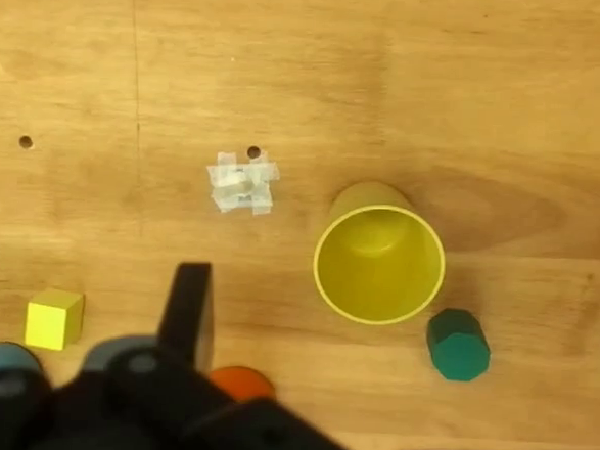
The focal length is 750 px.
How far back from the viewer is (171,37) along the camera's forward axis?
0.49 m

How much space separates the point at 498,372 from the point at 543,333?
0.04 meters

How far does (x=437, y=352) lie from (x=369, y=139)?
15.3 cm

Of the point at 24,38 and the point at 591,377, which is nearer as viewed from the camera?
the point at 24,38

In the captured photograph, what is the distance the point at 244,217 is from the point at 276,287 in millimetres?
59

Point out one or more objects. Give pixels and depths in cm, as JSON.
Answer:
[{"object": "green block", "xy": [459, 348], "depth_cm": 51.9}]

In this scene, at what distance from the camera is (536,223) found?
527 mm

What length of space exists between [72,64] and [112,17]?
43 millimetres

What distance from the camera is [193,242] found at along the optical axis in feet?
1.77

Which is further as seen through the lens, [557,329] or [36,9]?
[557,329]

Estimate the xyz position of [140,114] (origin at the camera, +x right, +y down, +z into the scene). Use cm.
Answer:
(-10.9, -7.6, 50.7)

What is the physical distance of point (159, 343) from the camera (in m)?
0.12

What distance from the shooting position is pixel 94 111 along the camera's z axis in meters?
0.51

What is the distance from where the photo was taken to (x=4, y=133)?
0.52 metres

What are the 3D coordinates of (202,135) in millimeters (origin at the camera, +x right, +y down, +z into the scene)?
(-67, -62, 511)

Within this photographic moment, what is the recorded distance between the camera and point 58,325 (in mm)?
533

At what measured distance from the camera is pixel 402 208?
17.36 inches
